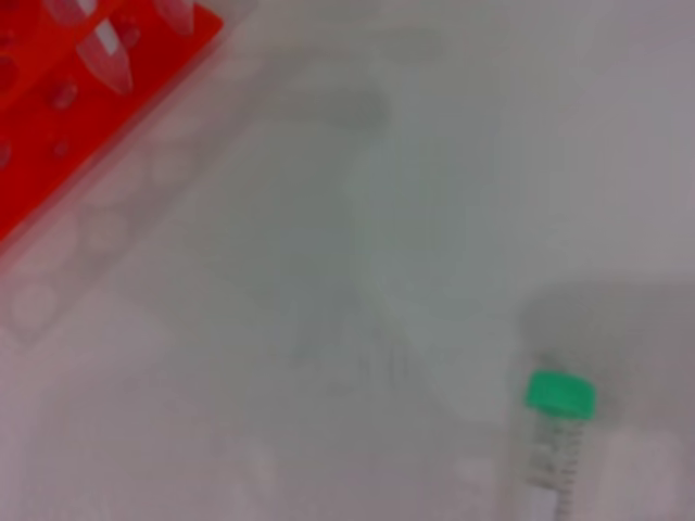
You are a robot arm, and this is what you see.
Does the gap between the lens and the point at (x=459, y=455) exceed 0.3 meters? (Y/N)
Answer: N
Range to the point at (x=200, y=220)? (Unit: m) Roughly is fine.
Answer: 0.28 meters
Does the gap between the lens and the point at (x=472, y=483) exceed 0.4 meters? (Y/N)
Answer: N
